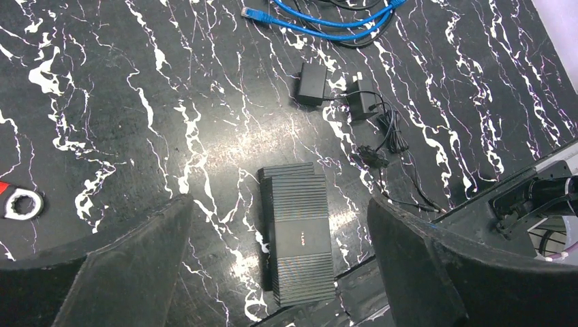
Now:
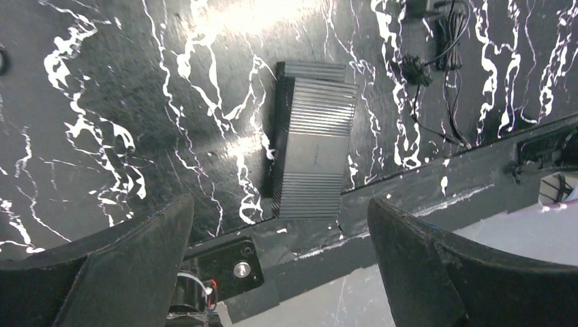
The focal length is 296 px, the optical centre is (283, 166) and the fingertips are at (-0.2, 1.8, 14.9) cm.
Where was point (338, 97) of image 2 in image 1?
[310, 185]
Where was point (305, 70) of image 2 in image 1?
[281, 171]
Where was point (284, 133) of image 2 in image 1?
[272, 224]
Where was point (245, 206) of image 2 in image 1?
[249, 303]
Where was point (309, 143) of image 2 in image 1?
[294, 228]
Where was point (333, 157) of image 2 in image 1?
[318, 237]
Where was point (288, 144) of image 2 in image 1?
[276, 232]
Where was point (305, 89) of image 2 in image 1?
[282, 184]
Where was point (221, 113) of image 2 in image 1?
[218, 218]
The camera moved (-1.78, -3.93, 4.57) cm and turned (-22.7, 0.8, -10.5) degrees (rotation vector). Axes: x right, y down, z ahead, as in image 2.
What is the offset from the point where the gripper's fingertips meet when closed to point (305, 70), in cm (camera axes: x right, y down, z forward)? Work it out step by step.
In image 1: (281, 171)
Lens distortion: small
With the camera's turn undone = (281, 171) rotated by (22.7, -0.8, 10.5) degrees = (287, 48)
Shift in y = 48 - 70 = -22 px
Pixels from centre = 48 - 166 = -118 px
Depth = (focal length * move down - pixels from centre * move ahead) / shift = (296 * (-3.93) - (-118) * 4.57) / (-22) = (-1163.28 - (-539.26)) / (-22) = -624.02 / (-22) = 28.4 cm
Right of the camera = (x - centre x) * depth / focal length = (305 - 283) * 28.4 / 296 = 2.1 cm
Down from the camera = (y - centre y) * depth / focal length = (70 - 166) * 28.4 / 296 = -9.2 cm
Offset = (right, down, depth) - fingertips = (2.1, -9.2, 28.4) - (-0.2, 1.8, 14.9) = (2.3, -11.0, 13.5) cm
Between the fingers? no
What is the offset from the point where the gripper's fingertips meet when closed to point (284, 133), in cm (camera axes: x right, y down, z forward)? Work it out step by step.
In image 1: (272, 224)
Lens distortion: small
With the camera's turn undone = (272, 224) rotated by (22.7, -0.8, 10.5) degrees = (268, 102)
Shift in y = 102 - 133 = -31 px
Pixels from centre = 102 - 166 = -64 px
Depth = (focal length * move down - pixels from centre * move ahead) / shift = (296 * (-3.93) - (-64) * 4.57) / (-31) = (-1163.28 - (-292.48)) / (-31) = -870.8 / (-31) = 28.1 cm
Right of the camera = (x - centre x) * depth / focal length = (284 - 283) * 28.1 / 296 = 0.1 cm
Down from the camera = (y - centre y) * depth / focal length = (133 - 166) * 28.1 / 296 = -3.1 cm
Offset = (right, down, depth) - fingertips = (0.1, -3.1, 28.1) - (-0.2, 1.8, 14.9) = (0.3, -4.9, 13.2) cm
Between the fingers? no
